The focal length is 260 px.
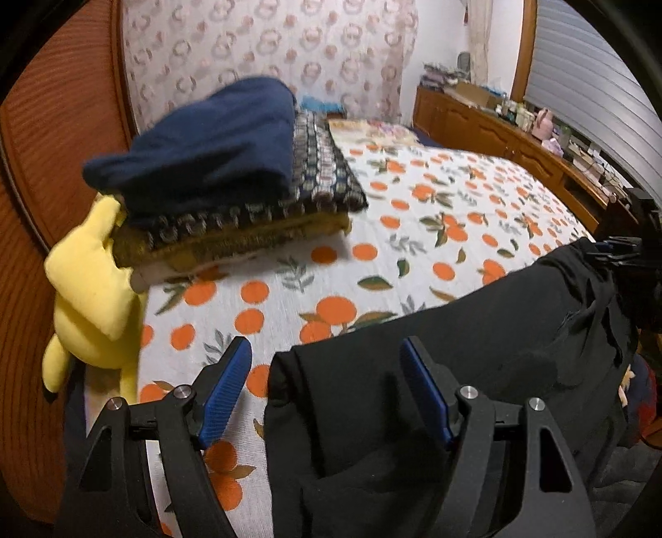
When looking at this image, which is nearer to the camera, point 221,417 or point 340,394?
point 221,417

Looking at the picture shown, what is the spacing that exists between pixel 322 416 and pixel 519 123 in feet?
6.546

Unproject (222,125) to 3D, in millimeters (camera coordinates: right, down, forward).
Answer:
(-79, -119, 161)

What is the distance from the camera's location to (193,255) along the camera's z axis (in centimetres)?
17.2

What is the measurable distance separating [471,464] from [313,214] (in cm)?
17.1

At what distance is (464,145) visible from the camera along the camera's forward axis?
1421 millimetres

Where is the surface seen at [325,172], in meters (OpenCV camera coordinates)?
(0.000, -0.082, 0.186)

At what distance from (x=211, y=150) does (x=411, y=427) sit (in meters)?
0.190

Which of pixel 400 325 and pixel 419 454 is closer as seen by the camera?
pixel 419 454

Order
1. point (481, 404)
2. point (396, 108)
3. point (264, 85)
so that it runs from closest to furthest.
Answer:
point (481, 404), point (264, 85), point (396, 108)

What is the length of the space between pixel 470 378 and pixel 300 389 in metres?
0.098

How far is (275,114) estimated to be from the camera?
0.546 feet

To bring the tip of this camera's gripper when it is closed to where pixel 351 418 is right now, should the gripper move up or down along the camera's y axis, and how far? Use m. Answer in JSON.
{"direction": "down", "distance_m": 0.031}

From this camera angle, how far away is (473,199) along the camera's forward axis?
0.284m

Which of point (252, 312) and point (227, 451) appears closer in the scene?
point (227, 451)

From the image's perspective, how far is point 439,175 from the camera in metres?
0.317

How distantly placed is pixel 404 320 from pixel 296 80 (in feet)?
6.456

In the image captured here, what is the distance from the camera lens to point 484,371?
0.127 metres

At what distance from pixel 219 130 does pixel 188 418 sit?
178 mm

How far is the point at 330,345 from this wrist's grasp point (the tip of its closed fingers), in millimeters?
4

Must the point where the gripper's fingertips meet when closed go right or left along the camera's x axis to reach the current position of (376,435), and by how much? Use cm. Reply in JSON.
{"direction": "right", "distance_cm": 2.4}

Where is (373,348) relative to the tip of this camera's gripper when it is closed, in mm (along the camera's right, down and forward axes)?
(26, 3, 4)

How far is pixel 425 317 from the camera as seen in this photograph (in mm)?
151

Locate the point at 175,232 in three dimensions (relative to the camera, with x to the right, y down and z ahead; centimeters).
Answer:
(-10.5, -3.3, 15.7)

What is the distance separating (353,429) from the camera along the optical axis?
0.105 m

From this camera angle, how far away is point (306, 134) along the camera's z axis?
23.4 cm

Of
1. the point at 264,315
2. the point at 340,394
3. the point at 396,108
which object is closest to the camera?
the point at 340,394
